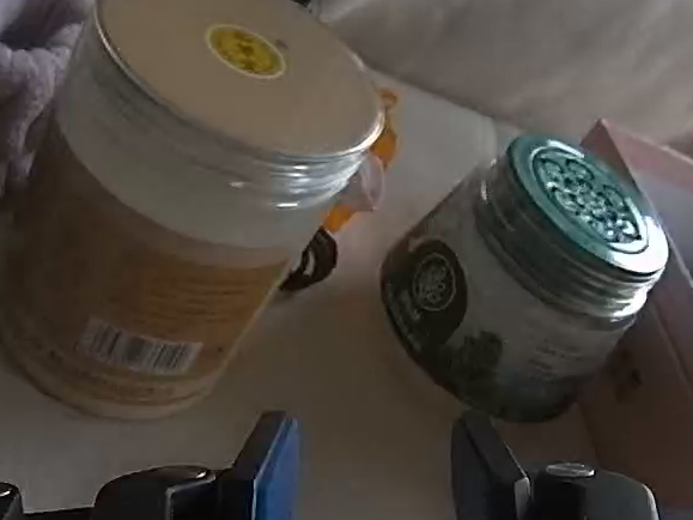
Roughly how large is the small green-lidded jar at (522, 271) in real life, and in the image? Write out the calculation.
Real size ~ 7.4 cm
Endpoints: (447, 196), (608, 358)
Size in the image = sqrt((608 - 447)**2 + (358 - 196)**2) = 228 px
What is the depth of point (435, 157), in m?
0.414
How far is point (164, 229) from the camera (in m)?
0.186
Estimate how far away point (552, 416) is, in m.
0.295
